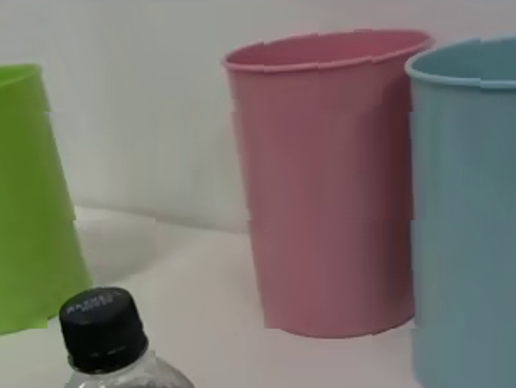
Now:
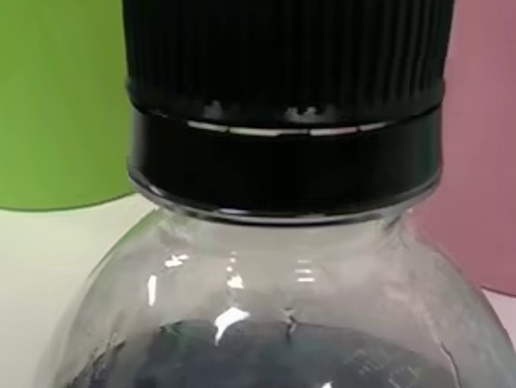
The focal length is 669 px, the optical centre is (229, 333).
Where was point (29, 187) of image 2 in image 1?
[1, 317]
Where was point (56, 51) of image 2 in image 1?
[8, 228]
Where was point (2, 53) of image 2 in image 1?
out of view
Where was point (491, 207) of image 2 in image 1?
[297, 287]
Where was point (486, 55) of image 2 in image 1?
[271, 201]
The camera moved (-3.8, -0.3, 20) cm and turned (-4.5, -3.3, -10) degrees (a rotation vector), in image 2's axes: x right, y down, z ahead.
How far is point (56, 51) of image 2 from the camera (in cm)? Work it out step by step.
Match in image 1: (8, 228)
Lens distortion: small
Corrected for the turn = (8, 228) rotated by (4.5, 3.3, 10) degrees = (72, 142)
Shift in y = 142 - 51 = 91 px
Pixels from centre = 142 - 333 = -191 px
Depth = (focal length · move down - pixels from centre · move ahead) / shift = (669 · (-0.3) - (-191) · 20) / 91 = (-200.7 - (-3820)) / 91 = 3619.3 / 91 = 39.8 cm
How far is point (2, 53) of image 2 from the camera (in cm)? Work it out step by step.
Match in image 1: out of view, so can't triangulate
Estimated depth ≈ 38.9 cm
